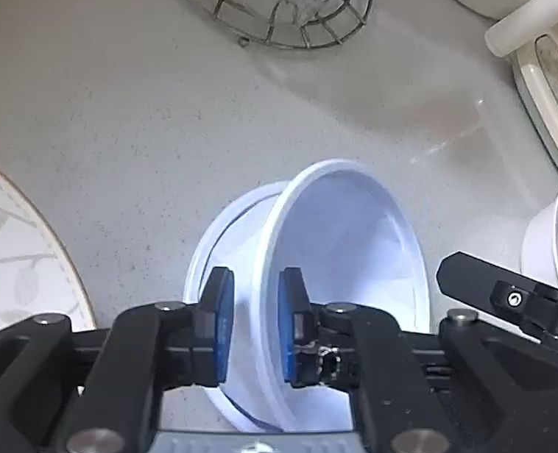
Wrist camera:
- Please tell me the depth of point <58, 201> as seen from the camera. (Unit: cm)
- 23.7 cm
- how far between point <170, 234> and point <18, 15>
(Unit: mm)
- 138 mm
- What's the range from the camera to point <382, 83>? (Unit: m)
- 0.355 m
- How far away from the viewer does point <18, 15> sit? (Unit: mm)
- 245 mm
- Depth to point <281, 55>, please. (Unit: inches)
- 12.6 in
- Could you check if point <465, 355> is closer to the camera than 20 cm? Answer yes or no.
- Yes
